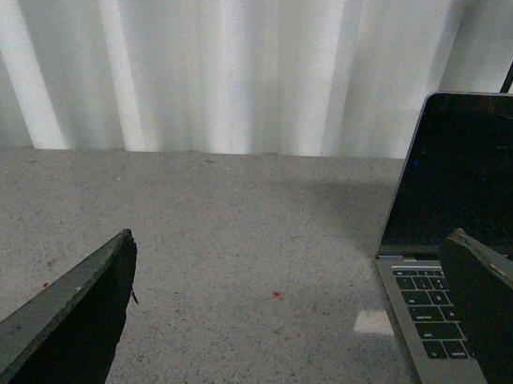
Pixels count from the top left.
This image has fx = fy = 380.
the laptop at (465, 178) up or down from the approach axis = down
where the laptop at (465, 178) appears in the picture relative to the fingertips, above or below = above
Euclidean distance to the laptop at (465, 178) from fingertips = 32.8 cm
